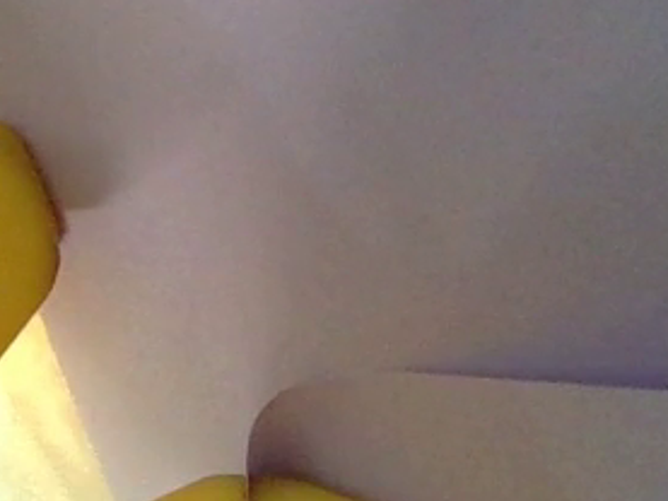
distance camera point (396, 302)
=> 7.7 cm.
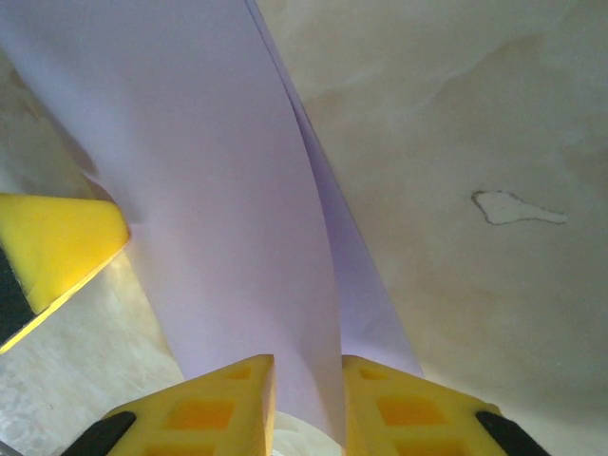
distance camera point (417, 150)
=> 7.9 cm.
